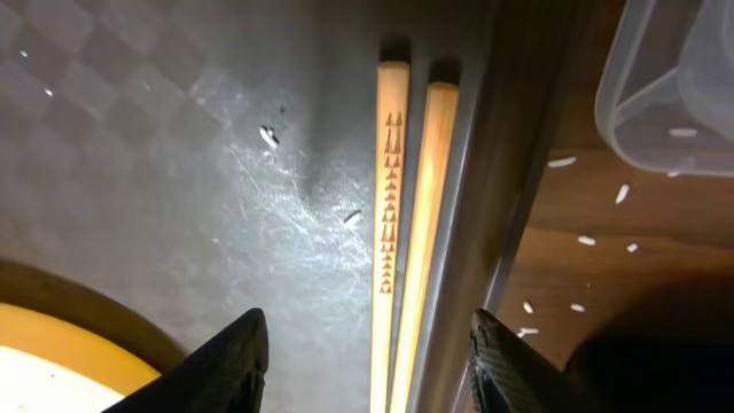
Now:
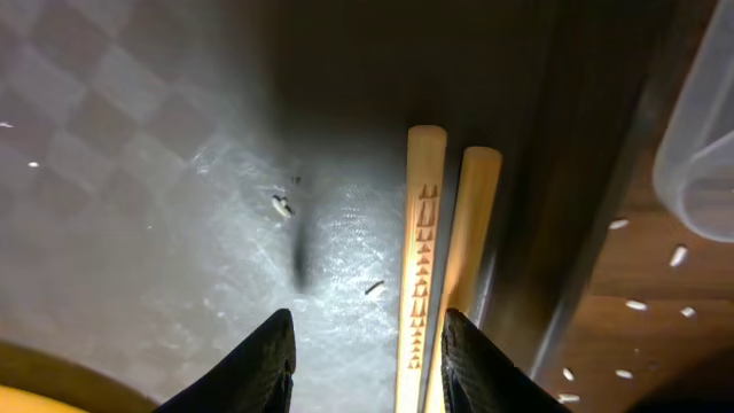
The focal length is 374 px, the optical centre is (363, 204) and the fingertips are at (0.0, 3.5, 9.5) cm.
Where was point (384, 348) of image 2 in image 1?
[361, 276]
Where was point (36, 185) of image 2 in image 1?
[50, 113]
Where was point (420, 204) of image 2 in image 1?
[387, 132]
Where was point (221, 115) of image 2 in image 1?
[216, 48]
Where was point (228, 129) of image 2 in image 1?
[223, 60]
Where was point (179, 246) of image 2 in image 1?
[178, 174]
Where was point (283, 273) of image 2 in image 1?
[271, 201]
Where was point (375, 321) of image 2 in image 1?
[353, 250]
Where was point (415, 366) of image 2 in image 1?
[387, 291]
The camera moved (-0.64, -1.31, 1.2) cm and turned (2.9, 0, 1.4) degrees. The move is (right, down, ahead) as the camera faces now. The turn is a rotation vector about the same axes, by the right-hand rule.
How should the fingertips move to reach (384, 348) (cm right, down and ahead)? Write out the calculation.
Same point in image 1: (361, 276)
Lens distortion: small
Without the rotation = (361, 276) rotated by (-2.9, 0, -1.4) degrees = (363, 296)
Shift in y = 296 - 348 = -52 px
Pixels from centre = 296 - 204 = 92 px
Depth = (focal length * move down - pixels from centre * move ahead) / shift = (374 * (-1.31) - 92 * 1.2) / (-52) = (-489.94 - 110.4) / (-52) = -600.34 / (-52) = 11.5 cm
Right of the camera = (x - centre x) * depth / focal length = (384 - 363) * 11.5 / 374 = 0.6 cm
Down from the camera = (y - centre y) * depth / focal length = (348 - 204) * 11.5 / 374 = 4.4 cm
Offset = (right, down, depth) - fingertips = (0.6, 4.4, 11.5) - (0.0, 3.5, 9.5) = (0.6, 0.9, 2.0) cm
If I closed now, would that point be between the fingertips? maybe
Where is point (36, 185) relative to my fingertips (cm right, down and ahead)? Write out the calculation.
Same point in image 1: (50, 113)
Lens distortion: small
Without the rotation = (50, 113) rotated by (-2.9, 0, -1.4) degrees = (51, 140)
Shift in y = 140 - 185 = -45 px
Pixels from centre = 140 - 204 = -64 px
Depth = (focal length * move down - pixels from centre * move ahead) / shift = (374 * (-1.31) - (-64) * 1.2) / (-45) = (-489.94 - (-76.8)) / (-45) = -413.14 / (-45) = 9.2 cm
Right of the camera ~ -8.2 cm
Down from the camera ~ -0.5 cm
Offset = (right, down, depth) - fingertips = (-8.2, -0.5, 9.2) - (0.0, 3.5, 9.5) = (-8.2, -4.0, -0.3) cm
If I closed now, would that point be between the fingertips? no
